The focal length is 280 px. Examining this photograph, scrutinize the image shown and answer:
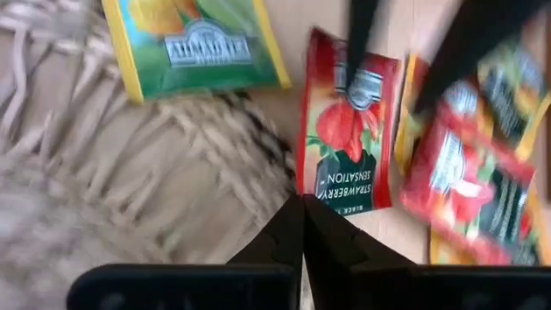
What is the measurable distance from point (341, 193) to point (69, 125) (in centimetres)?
10.5

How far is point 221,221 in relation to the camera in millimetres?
106

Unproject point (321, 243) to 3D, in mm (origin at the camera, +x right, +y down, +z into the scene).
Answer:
(12, 23, 74)

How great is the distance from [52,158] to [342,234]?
0.09 meters

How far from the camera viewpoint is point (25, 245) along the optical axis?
8.3cm

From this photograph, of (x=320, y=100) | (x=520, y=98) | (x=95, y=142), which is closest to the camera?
(x=95, y=142)

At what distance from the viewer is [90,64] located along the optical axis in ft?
0.32

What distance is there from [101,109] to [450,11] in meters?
0.20

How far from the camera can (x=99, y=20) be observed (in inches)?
3.99

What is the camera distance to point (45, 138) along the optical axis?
0.09 meters

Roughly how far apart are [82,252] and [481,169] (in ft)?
0.61

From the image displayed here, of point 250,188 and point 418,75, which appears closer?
point 250,188

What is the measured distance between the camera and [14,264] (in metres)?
0.08

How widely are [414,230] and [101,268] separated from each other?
143 mm

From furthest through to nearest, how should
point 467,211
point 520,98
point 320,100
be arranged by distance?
point 520,98, point 467,211, point 320,100

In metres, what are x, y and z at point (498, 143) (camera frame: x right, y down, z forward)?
(0.130, -0.007, 0.163)

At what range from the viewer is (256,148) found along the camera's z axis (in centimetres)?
11.6

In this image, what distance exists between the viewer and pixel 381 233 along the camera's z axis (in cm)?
13.4

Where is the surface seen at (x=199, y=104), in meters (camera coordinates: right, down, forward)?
(-0.029, -0.019, 0.110)

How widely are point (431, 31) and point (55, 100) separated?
7.42 inches

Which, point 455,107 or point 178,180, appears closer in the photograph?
point 178,180

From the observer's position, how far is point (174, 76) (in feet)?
0.35

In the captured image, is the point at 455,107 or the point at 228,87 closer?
the point at 228,87
